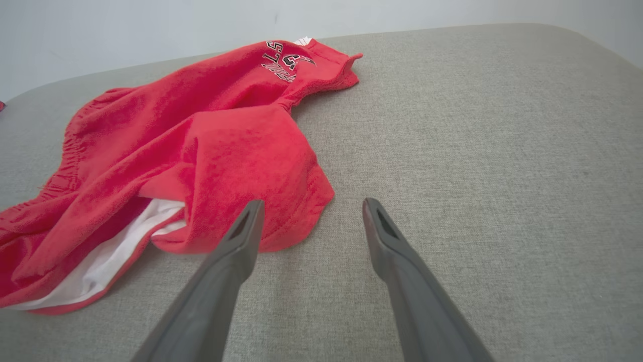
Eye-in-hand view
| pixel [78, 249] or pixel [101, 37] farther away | pixel [101, 37] |
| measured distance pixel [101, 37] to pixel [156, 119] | 24.2 inches |
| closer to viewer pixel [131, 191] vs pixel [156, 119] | pixel [131, 191] |
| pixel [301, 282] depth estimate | 5.8 inches |
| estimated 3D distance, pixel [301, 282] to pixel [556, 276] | 5.6 inches |
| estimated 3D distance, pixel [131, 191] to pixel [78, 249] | 2.0 inches |
